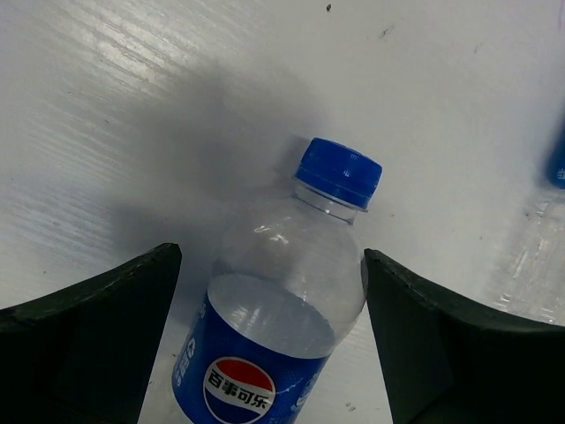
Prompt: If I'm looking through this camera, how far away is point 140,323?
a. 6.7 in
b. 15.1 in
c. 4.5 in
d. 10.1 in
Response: c. 4.5 in

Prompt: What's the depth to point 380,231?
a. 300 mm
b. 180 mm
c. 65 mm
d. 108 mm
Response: b. 180 mm

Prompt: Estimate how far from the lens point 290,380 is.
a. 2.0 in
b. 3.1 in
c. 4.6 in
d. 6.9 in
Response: c. 4.6 in

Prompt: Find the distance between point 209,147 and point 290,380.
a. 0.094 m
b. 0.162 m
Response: a. 0.094 m

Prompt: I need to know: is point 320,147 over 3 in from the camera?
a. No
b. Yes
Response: b. Yes

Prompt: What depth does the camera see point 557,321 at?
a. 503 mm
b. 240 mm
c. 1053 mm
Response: b. 240 mm

